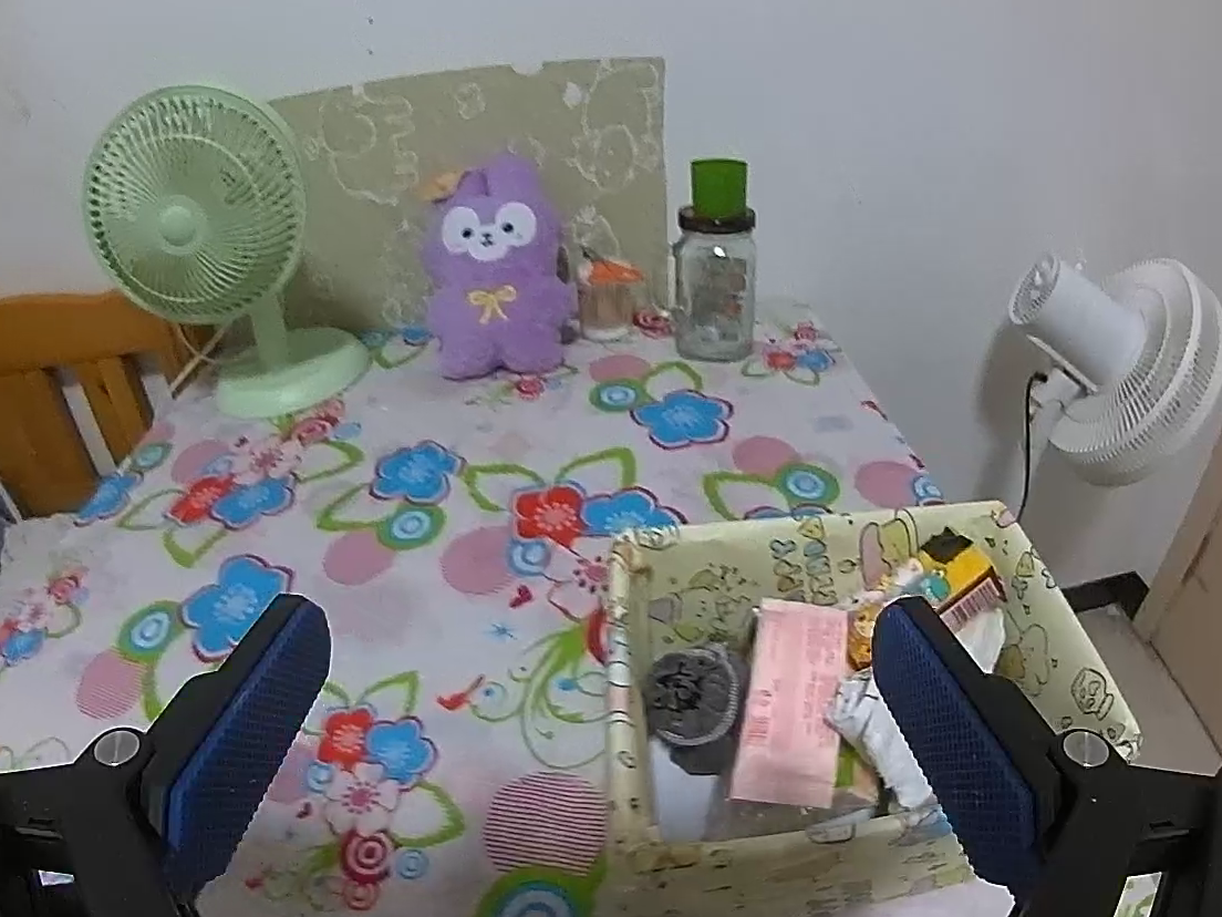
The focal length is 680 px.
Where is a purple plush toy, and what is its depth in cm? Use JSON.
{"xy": [494, 281], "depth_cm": 62.2}
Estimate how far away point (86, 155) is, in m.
0.620
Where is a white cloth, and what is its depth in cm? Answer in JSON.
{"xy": [870, 724], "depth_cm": 22.7}
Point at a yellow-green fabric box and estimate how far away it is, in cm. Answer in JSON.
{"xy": [826, 858], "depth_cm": 17.0}
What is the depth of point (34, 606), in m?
0.375
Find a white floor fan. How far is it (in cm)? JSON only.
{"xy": [1124, 360], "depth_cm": 60.3}
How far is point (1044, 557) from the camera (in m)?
1.076
